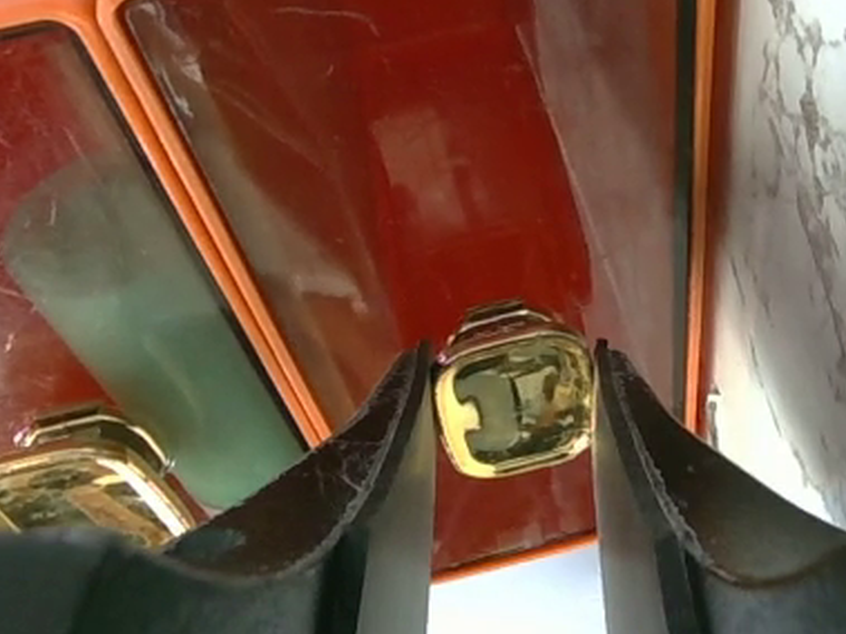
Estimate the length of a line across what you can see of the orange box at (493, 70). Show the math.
True size ≈ 7.4 cm
Edge pixels: (123, 70), (708, 70)
Size in pixels = 708 − 123 = 585 px
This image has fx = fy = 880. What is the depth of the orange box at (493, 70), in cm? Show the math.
Depth = focal length × true size / size in pixels = 880 × 7.4 / 585 = 11.1 cm
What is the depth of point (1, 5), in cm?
9.4
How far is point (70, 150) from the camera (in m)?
0.111
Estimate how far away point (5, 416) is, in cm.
14.2
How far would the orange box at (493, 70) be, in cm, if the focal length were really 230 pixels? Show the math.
Depth = focal length × true size / size in pixels = 230 × 7.4 / 585 = 2.9 cm
